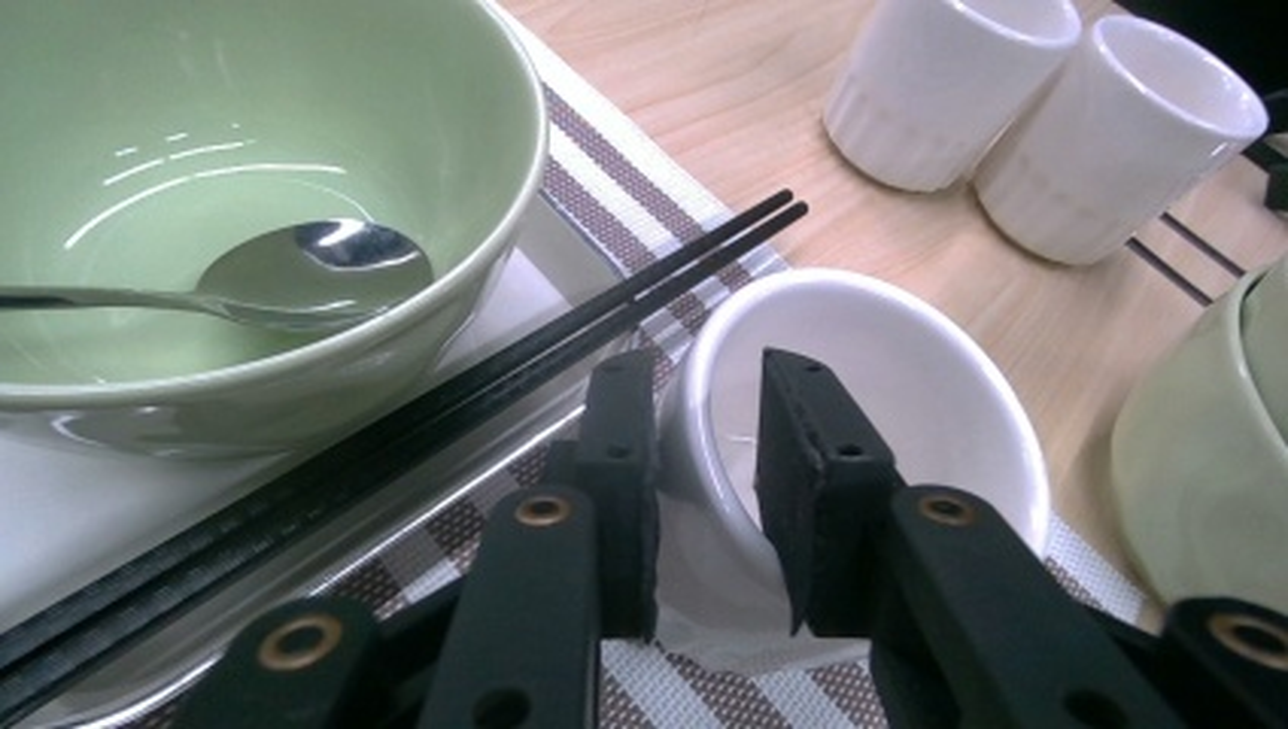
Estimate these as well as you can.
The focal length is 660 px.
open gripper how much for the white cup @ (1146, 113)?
5.7 cm
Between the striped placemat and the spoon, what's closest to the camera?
the spoon
